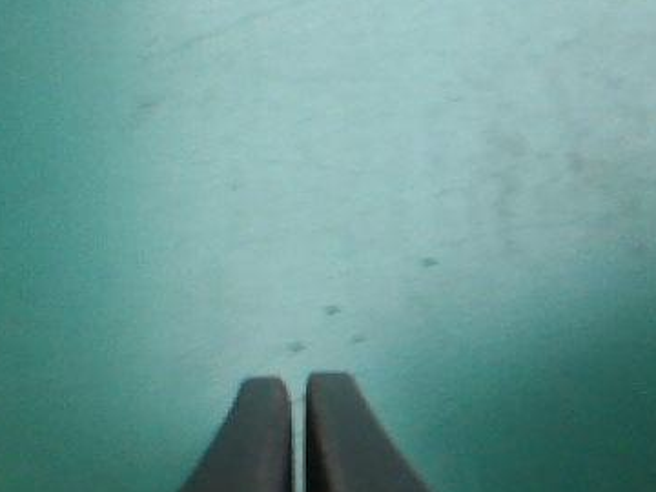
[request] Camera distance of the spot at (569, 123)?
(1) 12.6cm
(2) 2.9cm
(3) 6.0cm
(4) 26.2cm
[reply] 4
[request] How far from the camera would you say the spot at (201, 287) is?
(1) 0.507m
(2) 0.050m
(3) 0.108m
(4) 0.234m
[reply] 4
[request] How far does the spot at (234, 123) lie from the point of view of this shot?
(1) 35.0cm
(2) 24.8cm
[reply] 2
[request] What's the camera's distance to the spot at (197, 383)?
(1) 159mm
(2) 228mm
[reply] 2
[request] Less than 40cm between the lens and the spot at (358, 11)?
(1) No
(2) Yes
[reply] 2
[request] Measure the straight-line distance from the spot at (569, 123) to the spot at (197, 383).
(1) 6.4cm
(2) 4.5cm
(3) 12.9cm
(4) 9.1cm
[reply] 3
